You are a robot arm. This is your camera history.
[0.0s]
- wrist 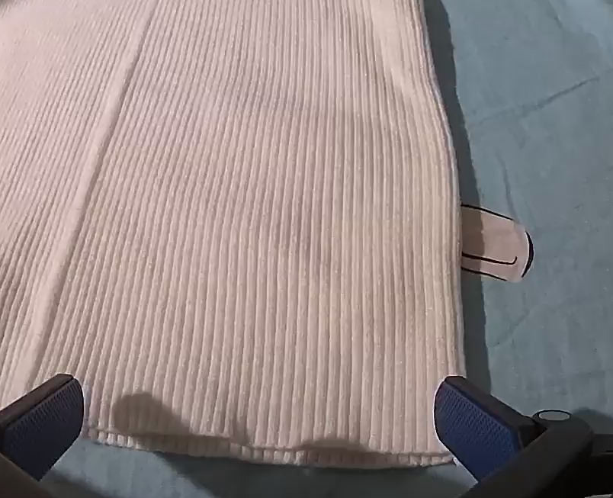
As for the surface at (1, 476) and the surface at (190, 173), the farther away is the surface at (190, 173).
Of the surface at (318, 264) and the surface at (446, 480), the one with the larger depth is the surface at (318, 264).
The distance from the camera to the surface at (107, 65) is 13 in.
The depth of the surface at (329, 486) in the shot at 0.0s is 8 in.
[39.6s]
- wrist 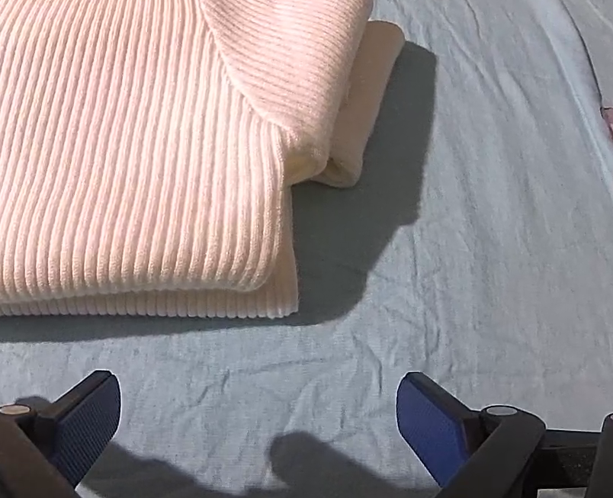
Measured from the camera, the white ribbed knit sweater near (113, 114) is 8 in away.
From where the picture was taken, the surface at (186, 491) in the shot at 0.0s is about 8 in away.
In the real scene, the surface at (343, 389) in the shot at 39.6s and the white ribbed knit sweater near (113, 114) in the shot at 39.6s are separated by 5 in, point to point.
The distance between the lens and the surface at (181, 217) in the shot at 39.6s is 8 in.
